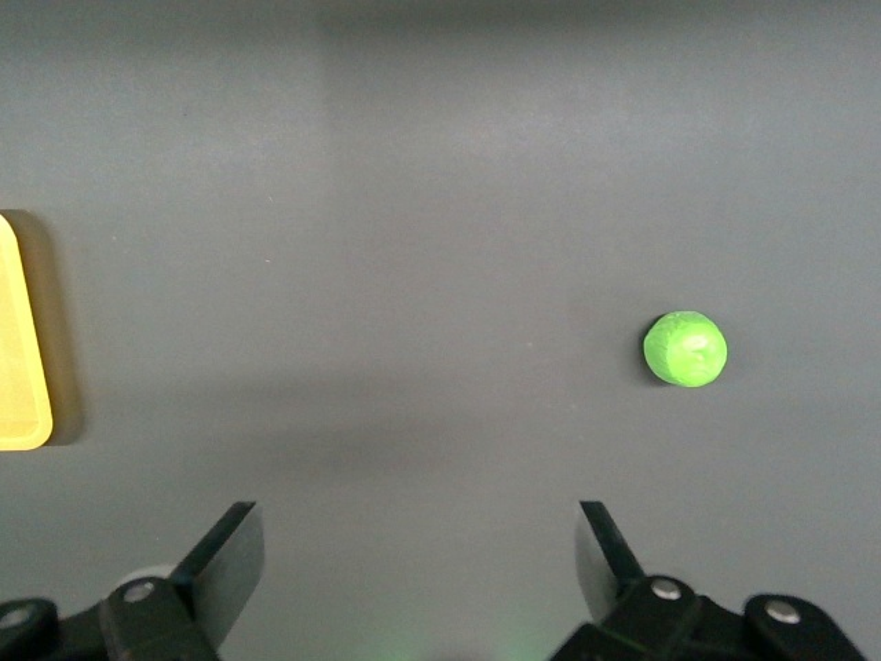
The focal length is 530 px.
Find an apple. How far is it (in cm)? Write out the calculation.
Pixel: (684, 349)
Endpoints: (642, 349), (727, 349)
Apparent size = 727 - 642 = 85 px
Actual size ≈ 7.9 cm
Distance from the camera = focal length * actual size / apparent size = 530 * 7.9 / 85 = 49.3 cm
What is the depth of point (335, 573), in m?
0.638
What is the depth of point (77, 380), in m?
0.589
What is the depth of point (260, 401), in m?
0.591
